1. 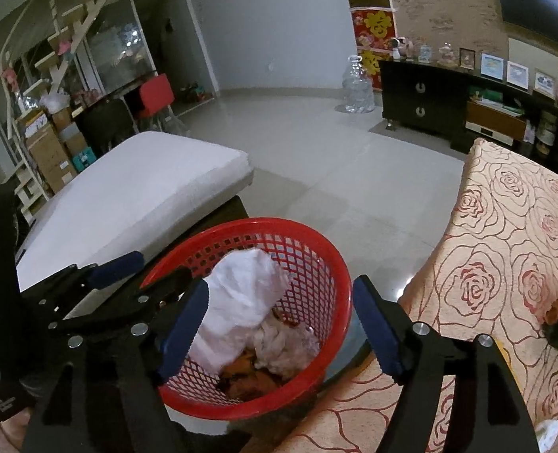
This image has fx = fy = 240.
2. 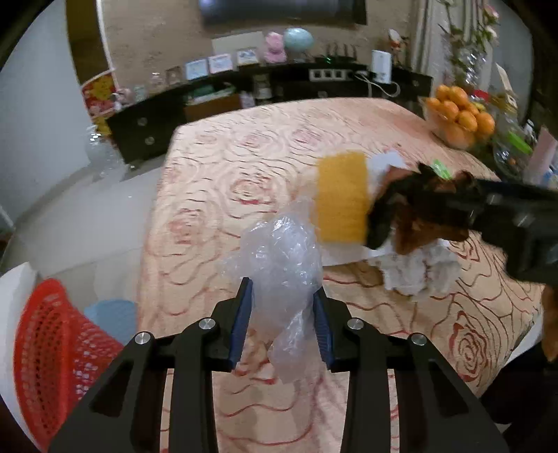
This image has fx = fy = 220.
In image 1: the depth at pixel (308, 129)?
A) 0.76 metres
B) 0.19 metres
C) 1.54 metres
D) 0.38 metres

C

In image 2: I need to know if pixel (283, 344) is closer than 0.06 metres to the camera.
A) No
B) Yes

A

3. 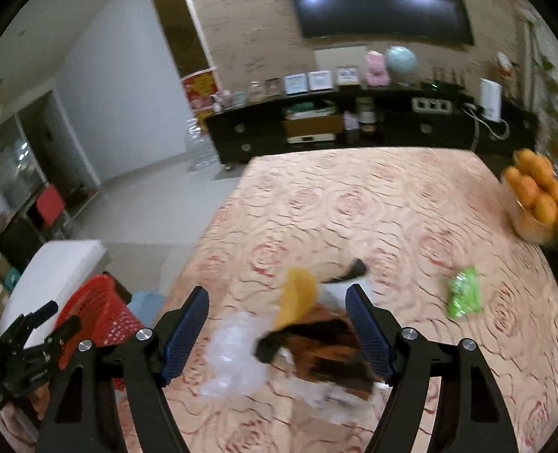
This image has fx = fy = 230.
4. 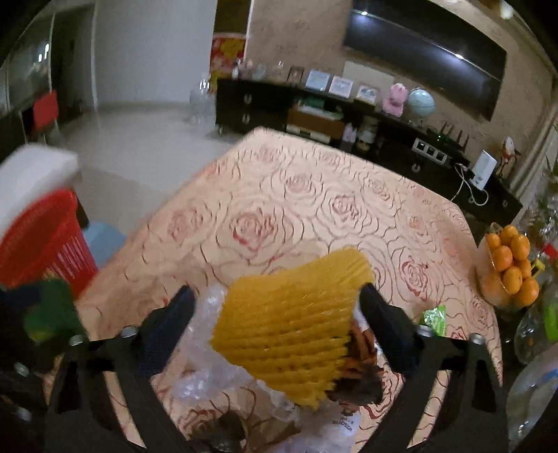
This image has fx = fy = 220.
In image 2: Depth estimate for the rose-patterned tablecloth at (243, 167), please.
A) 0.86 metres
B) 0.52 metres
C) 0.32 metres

C

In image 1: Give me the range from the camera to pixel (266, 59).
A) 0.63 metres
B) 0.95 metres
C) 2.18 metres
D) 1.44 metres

C

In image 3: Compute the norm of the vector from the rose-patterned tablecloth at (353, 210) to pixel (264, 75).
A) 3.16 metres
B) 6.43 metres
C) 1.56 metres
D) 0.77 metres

C

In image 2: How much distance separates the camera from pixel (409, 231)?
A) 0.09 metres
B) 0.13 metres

B

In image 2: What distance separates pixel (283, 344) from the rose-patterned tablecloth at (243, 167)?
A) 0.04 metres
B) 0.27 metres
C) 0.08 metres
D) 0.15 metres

B

